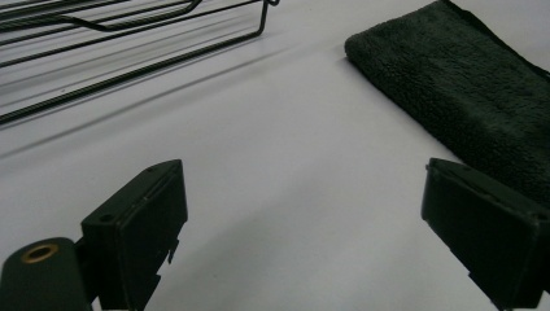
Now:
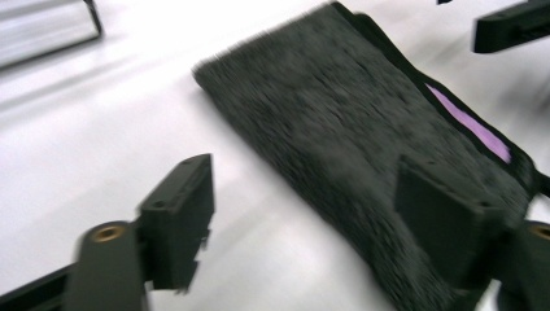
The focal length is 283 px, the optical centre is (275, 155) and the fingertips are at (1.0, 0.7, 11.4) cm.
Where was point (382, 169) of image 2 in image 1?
[514, 114]
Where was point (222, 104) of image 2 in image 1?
[373, 63]
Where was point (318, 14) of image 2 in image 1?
[431, 8]
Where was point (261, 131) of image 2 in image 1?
[408, 81]
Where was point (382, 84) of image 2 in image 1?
[496, 59]
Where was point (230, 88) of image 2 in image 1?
[378, 50]
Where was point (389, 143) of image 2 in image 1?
[514, 99]
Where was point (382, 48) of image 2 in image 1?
[489, 35]
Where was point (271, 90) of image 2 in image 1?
[408, 55]
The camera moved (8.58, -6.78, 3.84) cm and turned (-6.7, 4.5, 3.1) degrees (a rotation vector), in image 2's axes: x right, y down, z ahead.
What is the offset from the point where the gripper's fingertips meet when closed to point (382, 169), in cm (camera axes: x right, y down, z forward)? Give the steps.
Same point in image 1: (514, 114)
Lens distortion: small
With the camera's turn undone = (514, 114) rotated by (6.7, -4.5, -3.1) degrees = (480, 71)
Parallax in x = 480 - 382 = 98 px
Pixels from centre = 480 - 275 = 205 px
Depth = (focal length · move right - pixels from centre · move ahead) / parallax = (283 · 8.58 - 205 · 3.84) / 98 = (2428.14 - 787.2) / 98 = 1640.94 / 98 = 16.7 cm
Right of the camera = (x - centre x) · depth / focal length = (382 - 275) · 16.7 / 283 = 6.3 cm
Down from the camera = (y - centre y) · depth / focal length = (169 - 155) · 16.7 / 283 = 0.8 cm
Offset = (right, down, depth) - fingertips = (6.3, 0.8, 16.7) - (1.0, 0.7, 11.4) = (5.3, 0.1, 5.3) cm
If I closed now, would that point be between the fingertips? no
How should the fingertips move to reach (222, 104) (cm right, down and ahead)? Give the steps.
Same point in image 1: (373, 63)
Lens distortion: small
With the camera's turn undone = (373, 63) rotated by (6.7, -4.5, -3.1) degrees = (347, 23)
Parallax in x = 347 - 222 = 125 px
Pixels from centre = 347 - 275 = 72 px
Depth = (focal length · move right - pixels from centre · move ahead) / parallax = (283 · 8.58 - 72 · 3.84) / 125 = (2428.14 - 276.48) / 125 = 2151.66 / 125 = 17.2 cm
Right of the camera = (x - centre x) · depth / focal length = (222 - 275) · 17.2 / 283 = -3.2 cm
Down from the camera = (y - centre y) · depth / focal length = (104 - 155) · 17.2 / 283 = -3.1 cm
Offset = (right, down, depth) - fingertips = (-3.2, -3.1, 17.2) - (1.0, 0.7, 11.4) = (-4.2, -3.8, 5.8) cm
If I closed now, would that point be between the fingertips? no
